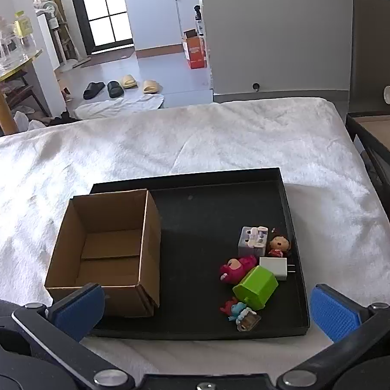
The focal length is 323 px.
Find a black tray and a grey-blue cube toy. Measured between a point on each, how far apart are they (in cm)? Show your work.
Black tray: pixel (222, 200), depth ≈ 63.8 cm
Grey-blue cube toy: pixel (252, 242), depth ≈ 51.4 cm
Gap in the image plane ≈ 8.2 cm
Depth gap = 63.8 - 51.4 = 12.4 cm
Total distance = √(gap in the image plane² + depth gap²) = √(8.2² + 12.4²) = 14.9 cm
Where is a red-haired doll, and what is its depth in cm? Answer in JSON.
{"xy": [278, 246], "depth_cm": 52.0}
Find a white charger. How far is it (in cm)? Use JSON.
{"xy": [273, 267], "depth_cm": 49.9}
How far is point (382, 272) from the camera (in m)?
0.471
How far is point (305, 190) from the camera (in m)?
0.634
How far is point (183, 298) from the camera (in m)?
0.497
